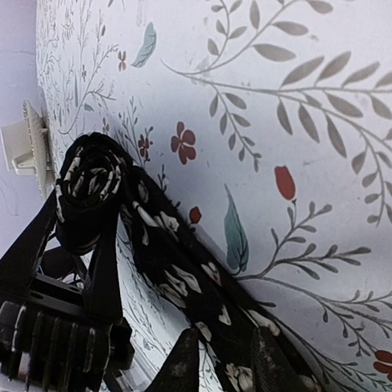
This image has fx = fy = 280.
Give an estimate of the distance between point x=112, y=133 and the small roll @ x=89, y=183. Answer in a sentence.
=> That's roughly 1.5in.
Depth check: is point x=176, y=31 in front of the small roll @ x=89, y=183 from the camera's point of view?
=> yes
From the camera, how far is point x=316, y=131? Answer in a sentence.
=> That's 2.4in.
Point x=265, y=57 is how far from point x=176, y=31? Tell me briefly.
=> Roughly 1.7in in a straight line.
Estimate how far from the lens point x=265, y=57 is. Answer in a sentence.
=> Point x=265, y=57 sits about 2.6in away.
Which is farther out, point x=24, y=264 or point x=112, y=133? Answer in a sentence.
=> That would be point x=112, y=133.
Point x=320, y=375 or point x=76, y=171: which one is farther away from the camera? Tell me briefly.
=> Point x=76, y=171, I'd say.
